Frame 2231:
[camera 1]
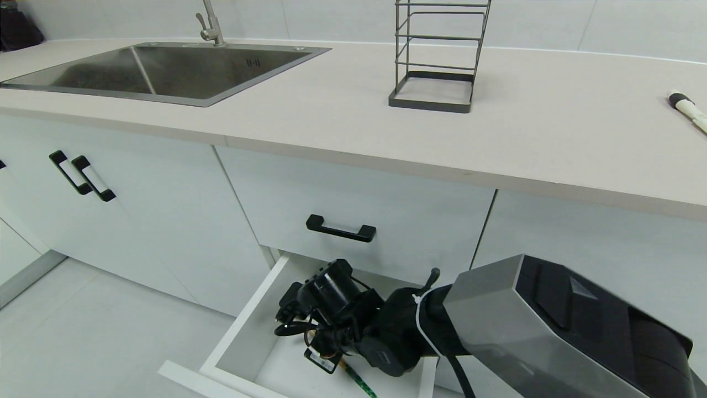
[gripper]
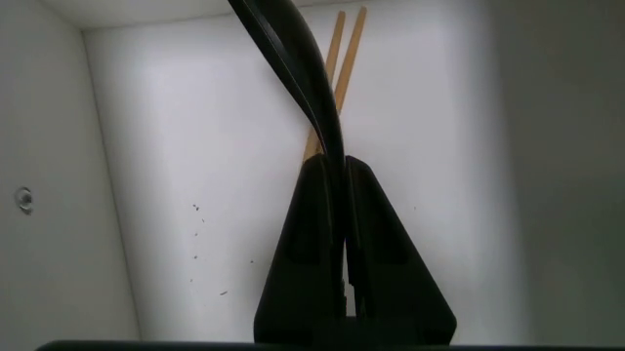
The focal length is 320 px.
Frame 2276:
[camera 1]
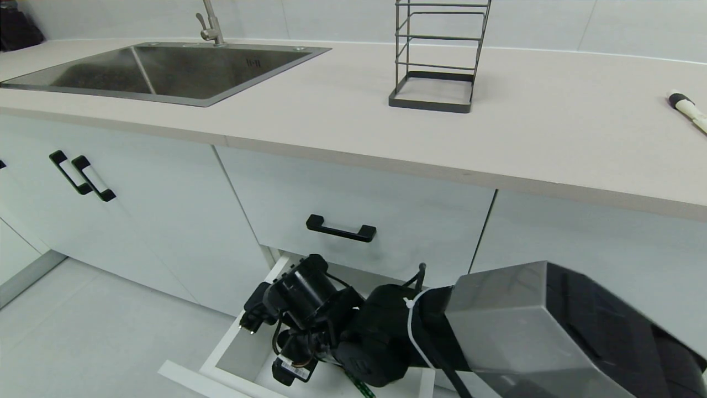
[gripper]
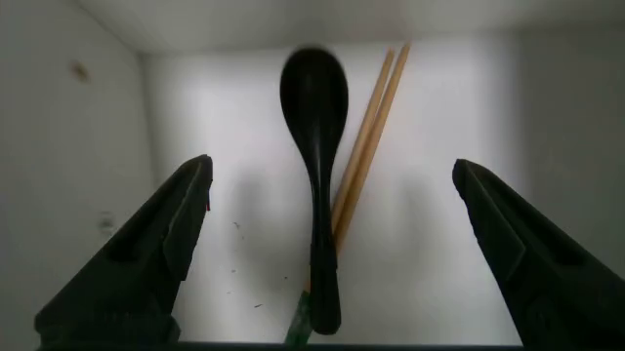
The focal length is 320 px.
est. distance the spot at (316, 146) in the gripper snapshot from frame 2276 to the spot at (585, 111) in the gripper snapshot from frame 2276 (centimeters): 20
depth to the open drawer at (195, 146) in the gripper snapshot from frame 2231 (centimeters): 19
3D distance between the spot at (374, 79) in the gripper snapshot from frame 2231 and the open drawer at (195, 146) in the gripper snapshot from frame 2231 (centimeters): 12
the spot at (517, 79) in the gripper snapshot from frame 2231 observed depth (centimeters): 21
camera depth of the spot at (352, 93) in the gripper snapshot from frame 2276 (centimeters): 21
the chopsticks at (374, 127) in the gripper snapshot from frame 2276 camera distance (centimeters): 21
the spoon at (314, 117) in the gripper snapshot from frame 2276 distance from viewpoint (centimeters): 18
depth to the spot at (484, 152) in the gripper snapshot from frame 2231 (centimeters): 21
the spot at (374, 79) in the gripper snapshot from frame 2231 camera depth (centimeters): 20
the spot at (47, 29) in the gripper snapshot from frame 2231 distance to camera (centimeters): 16
